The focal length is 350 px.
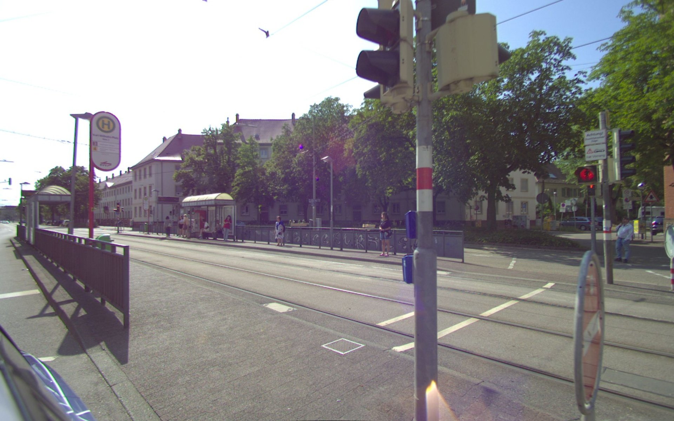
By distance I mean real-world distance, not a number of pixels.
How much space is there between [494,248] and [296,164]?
19.8 meters

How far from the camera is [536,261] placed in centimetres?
1394

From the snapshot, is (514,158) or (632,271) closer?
(632,271)

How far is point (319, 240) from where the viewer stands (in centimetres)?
1629

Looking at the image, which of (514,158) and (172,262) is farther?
(514,158)

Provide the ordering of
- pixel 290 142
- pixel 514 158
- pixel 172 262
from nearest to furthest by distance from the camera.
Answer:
1. pixel 172 262
2. pixel 514 158
3. pixel 290 142

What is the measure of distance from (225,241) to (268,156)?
36501 mm

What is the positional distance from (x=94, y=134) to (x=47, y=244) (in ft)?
21.2

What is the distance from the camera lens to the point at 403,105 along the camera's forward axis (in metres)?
2.70

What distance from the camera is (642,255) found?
589 inches

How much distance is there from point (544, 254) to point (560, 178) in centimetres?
5166

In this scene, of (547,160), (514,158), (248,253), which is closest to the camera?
(248,253)

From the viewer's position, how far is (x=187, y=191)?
48.1 m

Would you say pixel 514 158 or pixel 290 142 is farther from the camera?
pixel 290 142

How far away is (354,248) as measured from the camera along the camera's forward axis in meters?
14.7

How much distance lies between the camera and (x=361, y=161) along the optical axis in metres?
29.9

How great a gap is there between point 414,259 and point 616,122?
18.3 m

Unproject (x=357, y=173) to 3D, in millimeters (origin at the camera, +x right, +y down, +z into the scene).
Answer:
(2080, -2809, 27901)

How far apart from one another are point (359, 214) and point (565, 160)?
3672cm

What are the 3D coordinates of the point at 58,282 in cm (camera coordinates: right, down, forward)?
(-586, 152, 752)

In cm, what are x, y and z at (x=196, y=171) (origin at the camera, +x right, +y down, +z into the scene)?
(-2136, -574, 5505)

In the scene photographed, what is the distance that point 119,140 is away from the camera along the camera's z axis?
7.34 meters

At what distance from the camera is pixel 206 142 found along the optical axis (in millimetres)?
50497
